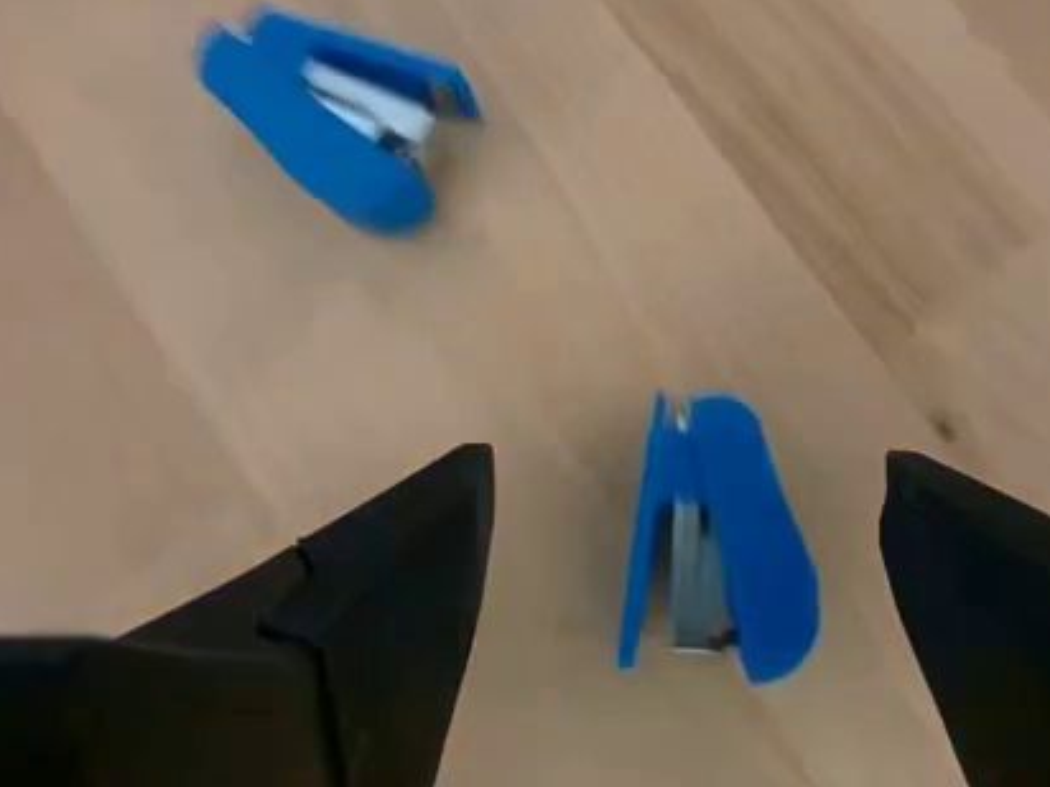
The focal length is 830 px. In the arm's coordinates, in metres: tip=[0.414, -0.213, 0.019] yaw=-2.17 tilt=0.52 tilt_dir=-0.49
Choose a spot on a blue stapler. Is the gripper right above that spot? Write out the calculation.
Blue stapler: at (335, 98)
Spot straight below the gripper: (682, 482)
Error right in the picture ≈ -0.051 m
Error up in the picture ≈ 0.057 m
Picture right, in the arm's axes = (cos(yaw), sin(yaw)) = (cos(-2.17), sin(-2.17)) = (-0.564, -0.826)
Picture up, in the arm's axes = (-sin(yaw), cos(yaw)) = (0.826, -0.564)
Move = error right × picture right + error up × picture up = -0.051 × (-0.564, -0.826) + 0.057 × (0.826, -0.564) = (0.076, 0.010) m
Target = tip + move = (0.414, -0.213) + (0.076, 0.010) = (0.490, -0.203) m
Length of the move = √(0.076² + 0.010²) = 0.077 m
Lined up (within 0.02 m)? 0.077 ≥ 0.02, so no
